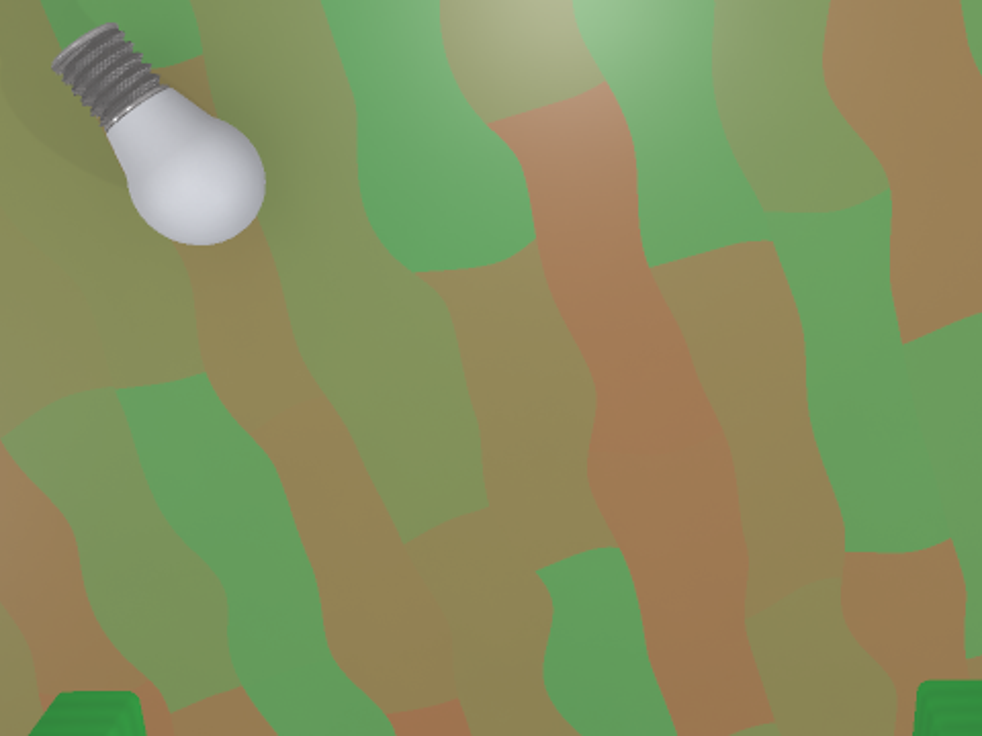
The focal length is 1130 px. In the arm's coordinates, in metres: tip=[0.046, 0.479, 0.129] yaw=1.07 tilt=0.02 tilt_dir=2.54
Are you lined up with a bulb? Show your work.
Bulb: pixel (164, 144)
Spot straight below the gripper: (575, 295)
Offset right in the picture ≈ -0.084 m
Offset up in the picture ≈ 0.041 m
Picture right, in the arm's axes = (cos(yaw), sin(yaw)) = (cos(1.07), sin(1.07)) = (0.480, 0.877)
Picture up, in the arm's axes = (-sin(yaw), cos(yaw)) = (-0.877, 0.480)
Move = offset right × picture right + offset up × picture up = -0.084 × (0.480, 0.877) + 0.041 × (-0.877, 0.480) = (-0.076, -0.054) m
New position = tip + move = (0.046, 0.479) + (-0.076, -0.054) = (-0.030, 0.425) m
Distance to move = √((-0.076)² + (-0.054)²) = 0.093 m
Lined up (within 0.02 m)? 0.093 ≥ 0.02, so no
